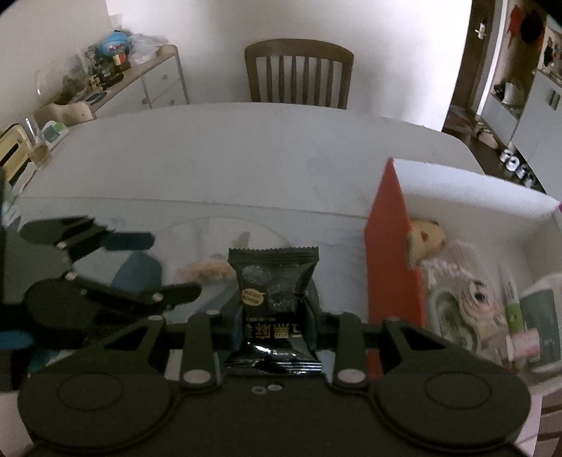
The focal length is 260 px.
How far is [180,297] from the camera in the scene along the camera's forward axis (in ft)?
0.59

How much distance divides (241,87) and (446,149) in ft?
3.22

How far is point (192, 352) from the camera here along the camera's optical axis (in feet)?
0.22

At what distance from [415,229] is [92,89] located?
1.14 meters

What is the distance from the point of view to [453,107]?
2076 mm

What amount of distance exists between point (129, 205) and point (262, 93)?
953 millimetres

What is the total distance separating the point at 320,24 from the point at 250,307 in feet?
3.65

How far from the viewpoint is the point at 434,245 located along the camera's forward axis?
0.23 m

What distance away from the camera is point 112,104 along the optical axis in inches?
25.14

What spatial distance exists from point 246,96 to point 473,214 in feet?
3.75

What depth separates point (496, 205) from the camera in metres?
0.22

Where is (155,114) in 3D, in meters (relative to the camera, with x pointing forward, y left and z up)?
(0.518, 0.286, 0.298)

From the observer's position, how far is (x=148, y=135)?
0.46 meters

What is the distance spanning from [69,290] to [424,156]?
0.50m

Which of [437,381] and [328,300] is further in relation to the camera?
[328,300]

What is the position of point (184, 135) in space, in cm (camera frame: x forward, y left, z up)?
(44.3, 17.2, 19.6)

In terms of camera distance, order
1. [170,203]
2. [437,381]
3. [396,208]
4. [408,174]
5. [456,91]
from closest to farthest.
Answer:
[437,381]
[396,208]
[408,174]
[170,203]
[456,91]

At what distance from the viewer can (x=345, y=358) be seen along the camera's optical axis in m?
0.07

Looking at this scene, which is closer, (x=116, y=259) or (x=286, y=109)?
(x=116, y=259)

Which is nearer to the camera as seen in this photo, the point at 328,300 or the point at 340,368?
the point at 340,368

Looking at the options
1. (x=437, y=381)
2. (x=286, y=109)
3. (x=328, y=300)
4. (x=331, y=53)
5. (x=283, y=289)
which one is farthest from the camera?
(x=331, y=53)

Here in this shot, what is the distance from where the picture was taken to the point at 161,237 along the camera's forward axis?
304 millimetres

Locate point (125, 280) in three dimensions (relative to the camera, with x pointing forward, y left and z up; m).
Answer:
(0.269, 0.178, -0.047)
